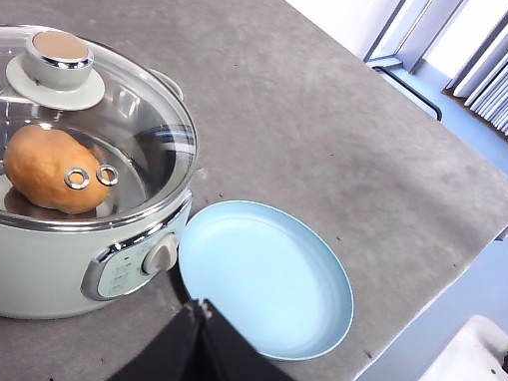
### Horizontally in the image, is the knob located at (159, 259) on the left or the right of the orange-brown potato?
Right.

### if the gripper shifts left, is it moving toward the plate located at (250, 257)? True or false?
False.

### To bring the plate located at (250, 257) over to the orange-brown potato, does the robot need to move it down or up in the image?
Up.

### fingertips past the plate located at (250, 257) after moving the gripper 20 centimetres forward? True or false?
False.

